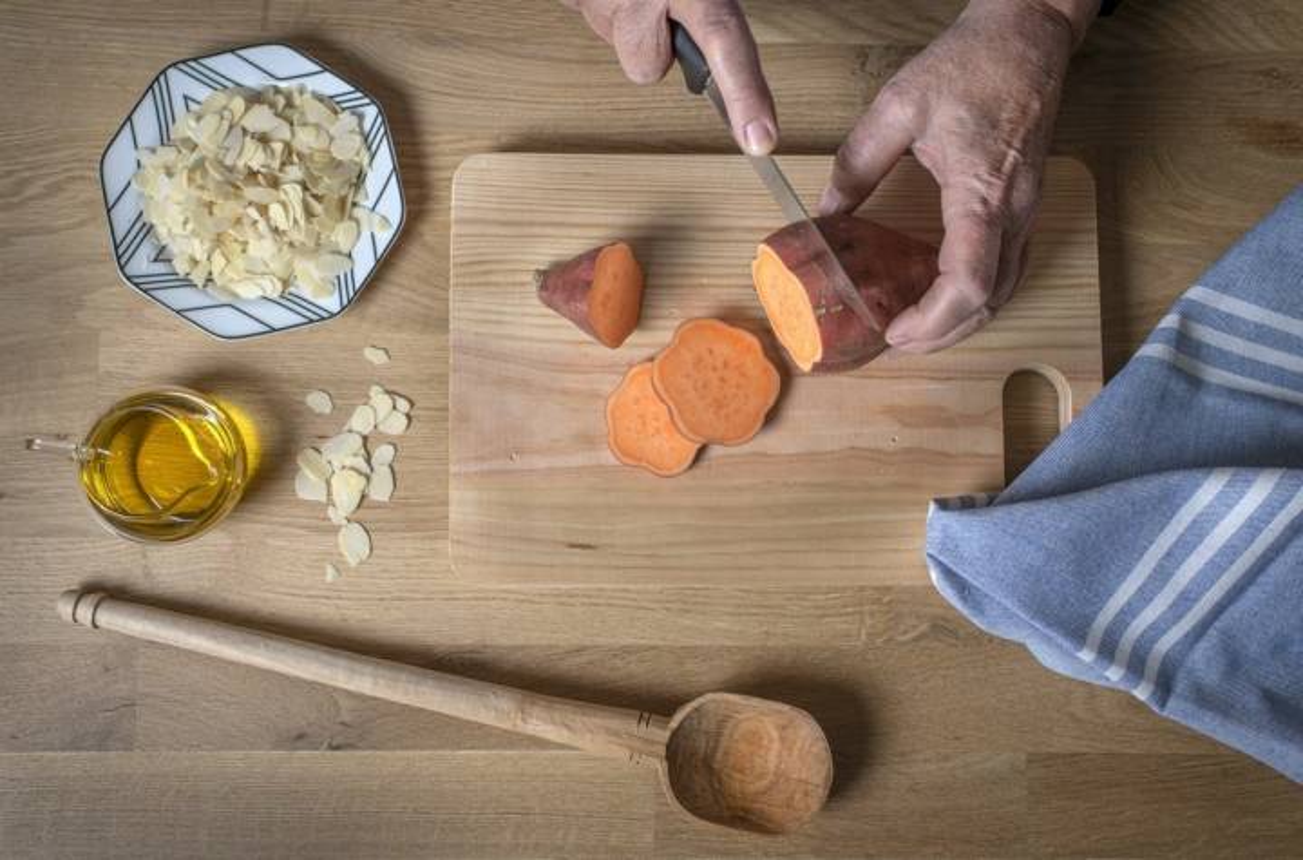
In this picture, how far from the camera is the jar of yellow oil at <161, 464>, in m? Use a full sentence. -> The z-distance from the camera to the jar of yellow oil at <161, 464> is 0.785 m.
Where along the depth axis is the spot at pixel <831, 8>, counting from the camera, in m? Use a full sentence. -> Looking through the camera, the spot at pixel <831, 8> is about 0.821 m away.
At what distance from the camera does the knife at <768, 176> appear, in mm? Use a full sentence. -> The knife at <768, 176> appears at a camera distance of 731 mm.
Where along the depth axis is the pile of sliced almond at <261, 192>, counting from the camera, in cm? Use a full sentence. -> The camera sees the pile of sliced almond at <261, 192> at a depth of 77.8 cm.
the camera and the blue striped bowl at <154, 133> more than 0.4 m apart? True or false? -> true
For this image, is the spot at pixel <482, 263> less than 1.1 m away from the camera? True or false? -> true
